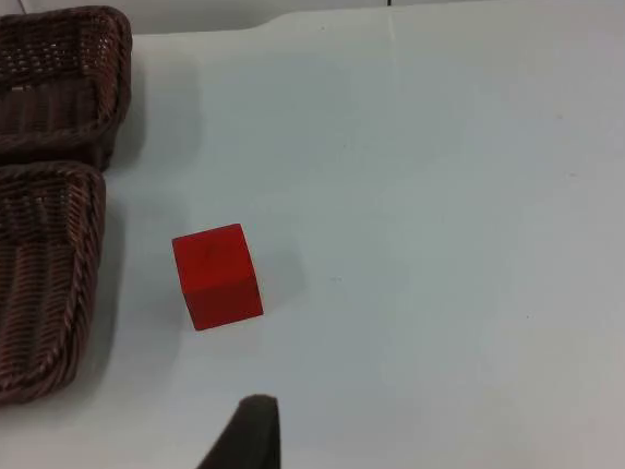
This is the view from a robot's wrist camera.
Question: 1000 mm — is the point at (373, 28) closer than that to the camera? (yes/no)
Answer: yes

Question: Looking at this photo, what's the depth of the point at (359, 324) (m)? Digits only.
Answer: 0.460

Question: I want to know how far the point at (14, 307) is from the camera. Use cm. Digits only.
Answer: 46.6

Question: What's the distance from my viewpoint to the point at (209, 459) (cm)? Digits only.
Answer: 9.1

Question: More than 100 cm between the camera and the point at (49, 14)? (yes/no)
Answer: no

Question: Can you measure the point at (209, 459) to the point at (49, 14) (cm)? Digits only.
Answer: 62.1

